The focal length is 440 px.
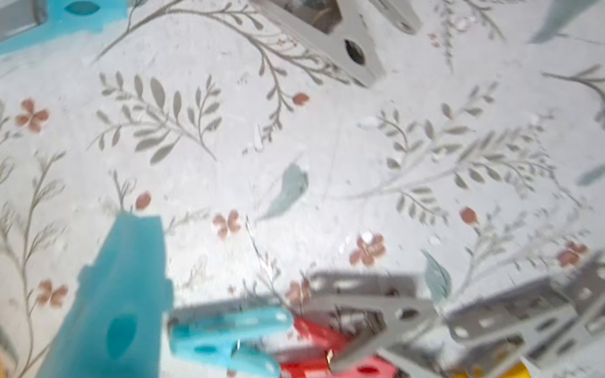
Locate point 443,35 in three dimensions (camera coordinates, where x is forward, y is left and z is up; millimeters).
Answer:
(204, -53, 59)

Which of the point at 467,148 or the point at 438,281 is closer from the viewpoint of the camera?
the point at 467,148

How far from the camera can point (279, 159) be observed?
19.5cm

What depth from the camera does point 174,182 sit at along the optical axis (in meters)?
0.179

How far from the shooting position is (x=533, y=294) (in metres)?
0.274

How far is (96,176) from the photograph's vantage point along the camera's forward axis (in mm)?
165

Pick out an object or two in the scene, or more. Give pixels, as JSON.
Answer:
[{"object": "teal clothespin", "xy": [101, 339]}]

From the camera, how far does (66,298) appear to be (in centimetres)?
17.6

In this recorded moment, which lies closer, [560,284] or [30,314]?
[30,314]

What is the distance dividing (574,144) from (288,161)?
13.3 cm

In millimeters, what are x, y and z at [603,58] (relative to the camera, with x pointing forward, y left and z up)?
(236, -120, 53)

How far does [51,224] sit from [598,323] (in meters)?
0.276

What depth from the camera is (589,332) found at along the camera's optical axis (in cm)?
28.2

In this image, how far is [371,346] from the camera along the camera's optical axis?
224 millimetres

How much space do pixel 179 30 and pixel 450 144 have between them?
0.426ft

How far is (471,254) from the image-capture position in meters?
0.251

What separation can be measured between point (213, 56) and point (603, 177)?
195 mm

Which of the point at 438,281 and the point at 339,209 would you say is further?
the point at 438,281
